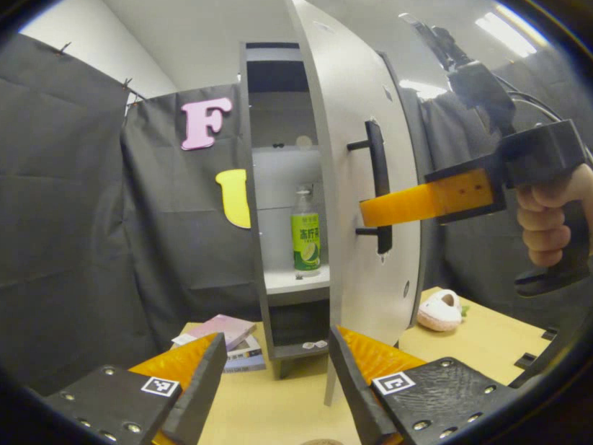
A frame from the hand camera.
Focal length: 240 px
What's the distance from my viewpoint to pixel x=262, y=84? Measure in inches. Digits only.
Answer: 25.1
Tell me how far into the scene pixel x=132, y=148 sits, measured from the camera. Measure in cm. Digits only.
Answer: 95.8
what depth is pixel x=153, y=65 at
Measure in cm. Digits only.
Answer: 169.6
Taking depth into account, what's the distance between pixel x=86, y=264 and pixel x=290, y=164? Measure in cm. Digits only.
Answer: 98.5
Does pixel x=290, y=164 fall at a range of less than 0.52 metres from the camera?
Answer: no
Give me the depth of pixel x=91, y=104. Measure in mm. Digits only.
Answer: 652
